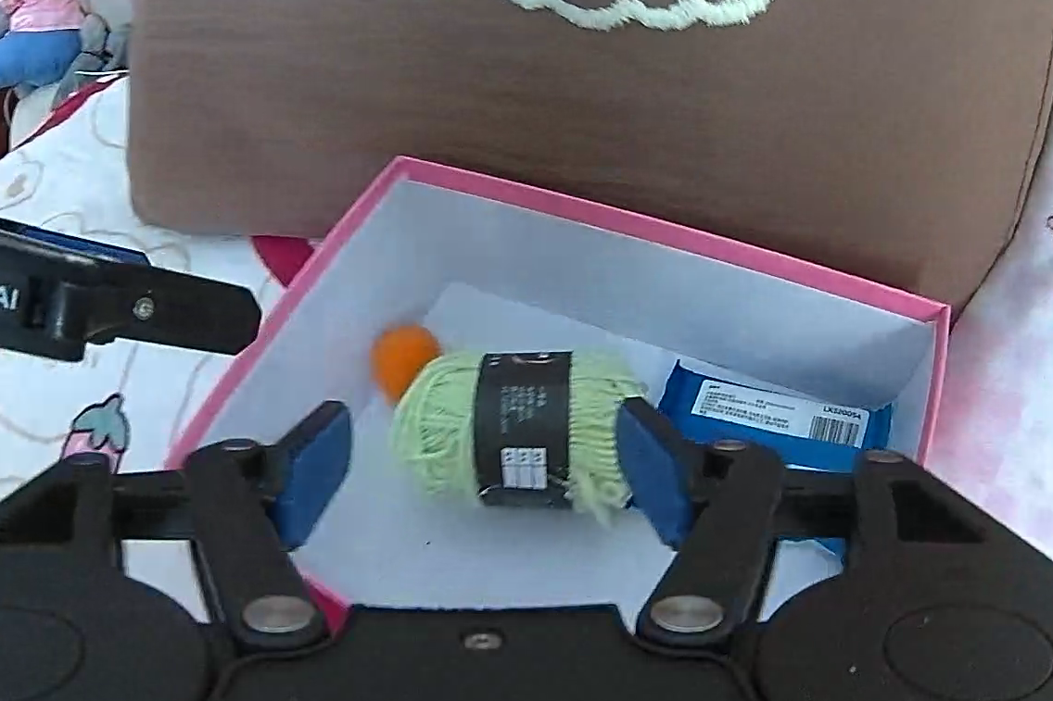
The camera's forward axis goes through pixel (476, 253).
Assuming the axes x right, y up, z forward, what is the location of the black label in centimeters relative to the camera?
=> (1.6, -7.3, 29.4)
